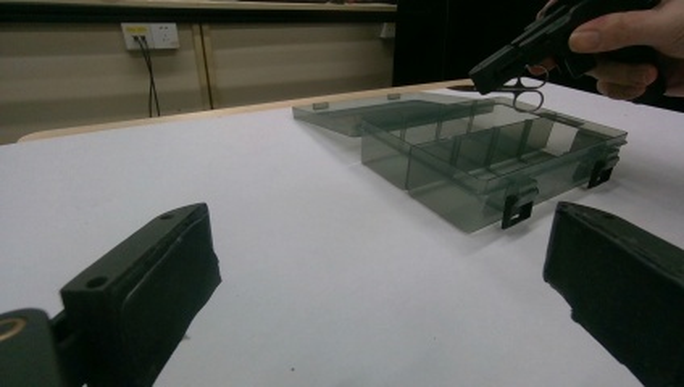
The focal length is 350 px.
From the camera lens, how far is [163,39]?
124.8cm

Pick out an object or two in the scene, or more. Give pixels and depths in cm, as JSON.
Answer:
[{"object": "box", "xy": [484, 162], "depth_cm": 31.3}]

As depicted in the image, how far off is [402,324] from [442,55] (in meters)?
1.365

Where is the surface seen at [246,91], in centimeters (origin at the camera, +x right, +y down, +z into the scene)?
(-40.9, -43.7, 148.6)

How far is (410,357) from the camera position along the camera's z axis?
154 mm

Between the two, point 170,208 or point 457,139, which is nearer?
point 170,208

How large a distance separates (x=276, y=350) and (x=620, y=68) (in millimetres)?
301

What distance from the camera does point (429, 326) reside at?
0.553 feet

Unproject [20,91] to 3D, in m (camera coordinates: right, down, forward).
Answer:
(-1.033, -0.330, 1.115)

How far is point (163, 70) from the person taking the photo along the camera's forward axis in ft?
4.233

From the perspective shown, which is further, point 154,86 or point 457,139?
point 154,86

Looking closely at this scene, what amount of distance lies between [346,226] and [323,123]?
0.597ft

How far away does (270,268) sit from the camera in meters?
0.197

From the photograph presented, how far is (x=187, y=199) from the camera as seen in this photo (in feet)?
0.831

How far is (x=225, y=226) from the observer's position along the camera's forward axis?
0.228 meters

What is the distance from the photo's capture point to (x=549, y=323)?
17.4cm

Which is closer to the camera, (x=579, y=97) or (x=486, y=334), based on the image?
(x=486, y=334)

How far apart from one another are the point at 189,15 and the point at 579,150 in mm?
1380
